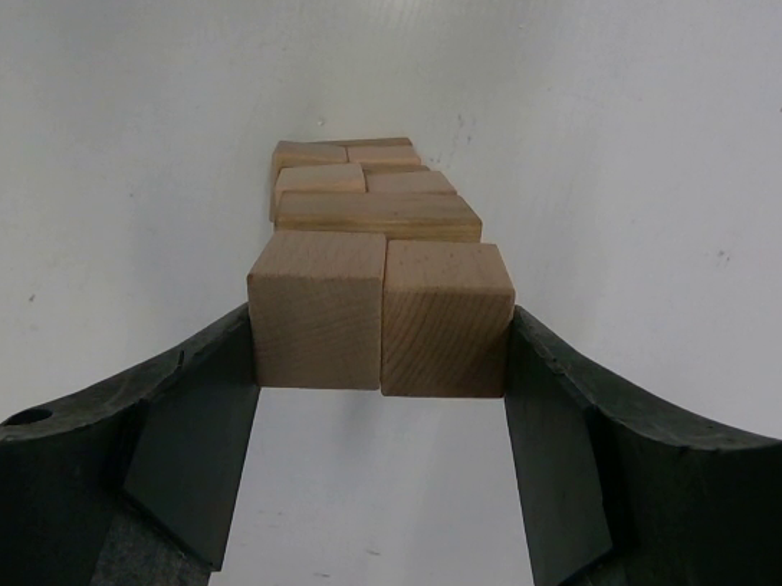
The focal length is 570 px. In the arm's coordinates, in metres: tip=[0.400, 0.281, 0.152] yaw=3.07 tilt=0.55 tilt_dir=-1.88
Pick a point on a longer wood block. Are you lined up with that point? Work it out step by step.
Longer wood block: pixel (398, 216)
Spot straight below the gripper: (382, 315)
Gap right in the image ≈ 0.008 m
Gap up in the image ≈ 0.020 m
Image right, in the arm's axes = (cos(yaw), sin(yaw)) = (cos(3.07), sin(3.07)) = (-0.997, 0.072)
Image up, in the arm's axes = (-sin(yaw), cos(yaw)) = (-0.072, -0.997)
Move = gap right × image right + gap up × image up = 0.008 × (-0.997, 0.072) + 0.020 × (-0.072, -0.997) = (-0.009, -0.019) m
New position = tip + move = (0.400, 0.281) + (-0.009, -0.019) = (0.391, 0.262) m
Distance to move = √((-0.009)² + (-0.019)²) = 0.021 m
Lined up (within 0.02 m)? 0.021 ≥ 0.02, so no
